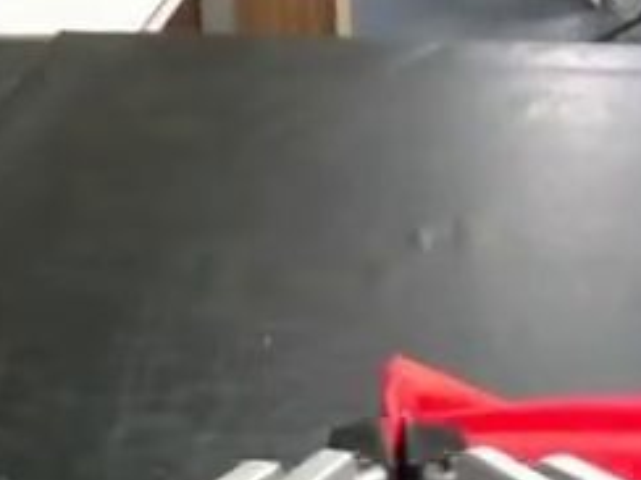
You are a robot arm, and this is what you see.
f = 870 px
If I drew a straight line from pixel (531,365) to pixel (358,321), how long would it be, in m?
0.06m or so.

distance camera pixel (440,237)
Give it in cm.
Roughly 35cm from the viewpoint.

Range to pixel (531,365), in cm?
Close to 29cm.

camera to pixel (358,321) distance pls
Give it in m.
It's about 0.31m away.

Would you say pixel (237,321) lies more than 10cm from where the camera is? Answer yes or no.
yes

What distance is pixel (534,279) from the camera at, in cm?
33cm or so.

